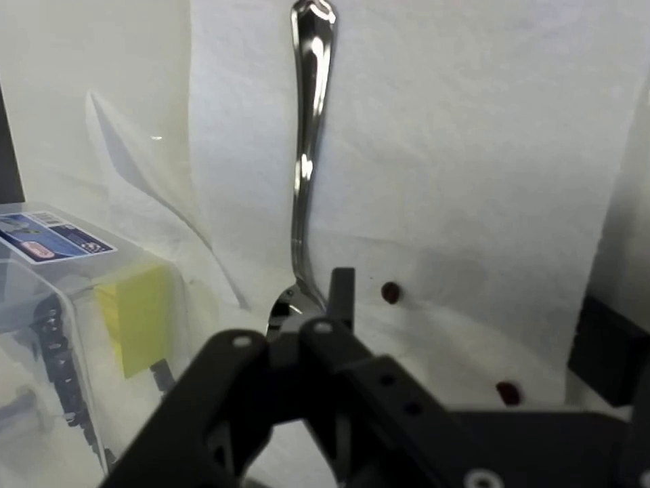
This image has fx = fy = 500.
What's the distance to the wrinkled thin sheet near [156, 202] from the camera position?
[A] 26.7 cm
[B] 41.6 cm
A
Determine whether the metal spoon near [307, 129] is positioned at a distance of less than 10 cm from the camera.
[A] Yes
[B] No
B
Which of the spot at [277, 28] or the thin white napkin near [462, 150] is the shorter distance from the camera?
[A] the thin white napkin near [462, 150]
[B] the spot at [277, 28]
A
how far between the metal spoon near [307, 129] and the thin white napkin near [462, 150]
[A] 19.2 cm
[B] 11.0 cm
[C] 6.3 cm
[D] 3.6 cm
C
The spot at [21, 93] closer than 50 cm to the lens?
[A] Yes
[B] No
A
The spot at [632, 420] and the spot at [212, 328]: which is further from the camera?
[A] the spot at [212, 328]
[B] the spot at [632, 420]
A
